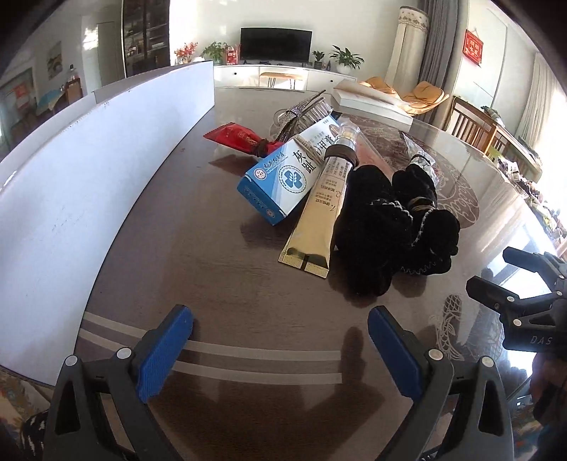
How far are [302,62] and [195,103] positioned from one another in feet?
9.192

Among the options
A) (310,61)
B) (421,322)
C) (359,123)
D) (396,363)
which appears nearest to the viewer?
(396,363)

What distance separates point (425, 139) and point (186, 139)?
0.499 m

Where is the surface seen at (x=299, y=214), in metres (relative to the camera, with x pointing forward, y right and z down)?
(0.176, 0.018, -0.026)

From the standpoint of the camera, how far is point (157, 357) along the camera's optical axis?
7.0 cm

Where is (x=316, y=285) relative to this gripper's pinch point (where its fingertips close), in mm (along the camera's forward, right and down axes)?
(7, 25, -9)

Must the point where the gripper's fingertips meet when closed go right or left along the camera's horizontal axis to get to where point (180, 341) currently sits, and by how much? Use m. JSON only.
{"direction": "left", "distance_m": 0.048}

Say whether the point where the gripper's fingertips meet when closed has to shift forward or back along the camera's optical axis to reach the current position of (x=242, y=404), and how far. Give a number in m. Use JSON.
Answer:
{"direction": "back", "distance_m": 0.040}

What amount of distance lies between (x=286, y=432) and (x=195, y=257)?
12.4 cm

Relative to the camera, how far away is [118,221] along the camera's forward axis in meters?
0.151

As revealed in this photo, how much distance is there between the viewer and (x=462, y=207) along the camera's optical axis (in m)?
0.220

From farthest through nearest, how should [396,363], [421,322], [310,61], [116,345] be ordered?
[310,61]
[421,322]
[116,345]
[396,363]

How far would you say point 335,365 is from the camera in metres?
0.107

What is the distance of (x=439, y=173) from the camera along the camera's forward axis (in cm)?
27.2

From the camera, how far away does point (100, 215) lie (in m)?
0.125

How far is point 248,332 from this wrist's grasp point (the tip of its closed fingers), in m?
0.025

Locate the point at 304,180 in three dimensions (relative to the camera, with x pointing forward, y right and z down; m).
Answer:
(0.163, 0.021, -0.050)

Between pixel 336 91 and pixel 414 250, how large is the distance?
1.741 feet

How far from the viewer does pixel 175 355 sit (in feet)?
0.282

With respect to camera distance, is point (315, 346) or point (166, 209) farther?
point (166, 209)

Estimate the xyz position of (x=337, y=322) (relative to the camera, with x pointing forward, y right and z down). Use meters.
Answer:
(0.123, 0.036, 0.046)

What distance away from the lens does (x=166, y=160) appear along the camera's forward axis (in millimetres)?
224

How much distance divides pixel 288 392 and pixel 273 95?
550 mm

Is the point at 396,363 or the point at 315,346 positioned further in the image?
the point at 315,346

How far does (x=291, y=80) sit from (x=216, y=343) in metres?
2.827

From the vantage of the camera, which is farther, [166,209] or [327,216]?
[166,209]

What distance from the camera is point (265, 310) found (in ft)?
0.413
